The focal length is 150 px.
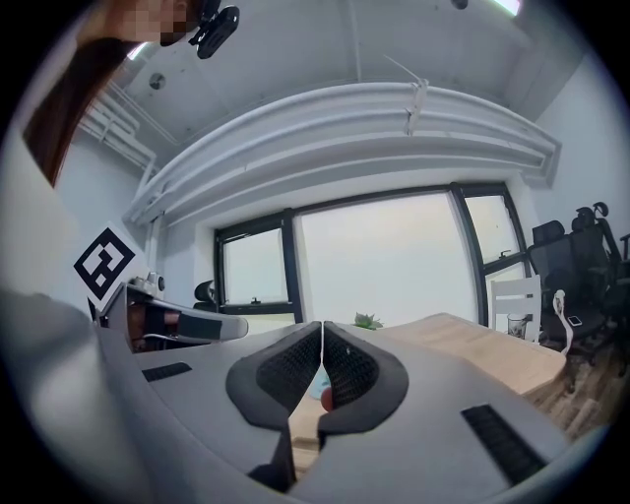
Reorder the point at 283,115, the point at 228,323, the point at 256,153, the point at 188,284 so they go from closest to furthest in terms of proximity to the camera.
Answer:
the point at 228,323 < the point at 283,115 < the point at 256,153 < the point at 188,284

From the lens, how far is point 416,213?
4.058ft

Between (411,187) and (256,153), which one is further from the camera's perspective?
(411,187)

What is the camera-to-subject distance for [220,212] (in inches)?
47.82

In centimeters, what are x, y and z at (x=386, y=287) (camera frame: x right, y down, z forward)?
(54.5, 31.1, 119.1)

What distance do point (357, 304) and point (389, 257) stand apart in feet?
1.611

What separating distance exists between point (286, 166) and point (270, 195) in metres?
0.279

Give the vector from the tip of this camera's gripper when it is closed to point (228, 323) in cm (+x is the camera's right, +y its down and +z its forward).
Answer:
(-9.1, 2.2, 2.5)

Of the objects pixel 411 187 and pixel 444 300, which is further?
pixel 411 187

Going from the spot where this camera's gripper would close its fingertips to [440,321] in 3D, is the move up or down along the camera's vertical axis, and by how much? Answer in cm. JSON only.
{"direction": "down", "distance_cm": 34.1}

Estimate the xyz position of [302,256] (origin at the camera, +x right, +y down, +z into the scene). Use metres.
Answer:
(-0.180, 0.046, 1.346)

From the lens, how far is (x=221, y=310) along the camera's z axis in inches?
53.61

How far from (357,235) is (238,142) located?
3.830 ft

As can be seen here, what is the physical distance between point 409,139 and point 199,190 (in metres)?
1.857

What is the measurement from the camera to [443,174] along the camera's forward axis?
1.003 metres

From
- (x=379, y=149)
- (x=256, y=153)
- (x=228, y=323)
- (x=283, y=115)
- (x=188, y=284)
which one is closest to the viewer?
(x=228, y=323)

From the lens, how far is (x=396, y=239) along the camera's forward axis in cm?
123.9

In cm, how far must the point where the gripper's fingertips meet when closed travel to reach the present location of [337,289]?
119.7

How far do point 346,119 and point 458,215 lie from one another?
4.288ft

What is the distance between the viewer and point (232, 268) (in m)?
1.472

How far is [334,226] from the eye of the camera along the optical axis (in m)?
1.355

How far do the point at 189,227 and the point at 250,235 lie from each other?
2.340 ft

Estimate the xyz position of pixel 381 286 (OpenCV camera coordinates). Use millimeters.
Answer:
(503, 303, 1200)

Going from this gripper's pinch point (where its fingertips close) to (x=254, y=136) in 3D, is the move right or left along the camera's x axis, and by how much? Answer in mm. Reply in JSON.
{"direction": "left", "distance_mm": 423}

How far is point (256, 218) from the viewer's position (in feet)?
4.744

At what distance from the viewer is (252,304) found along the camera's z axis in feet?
4.342
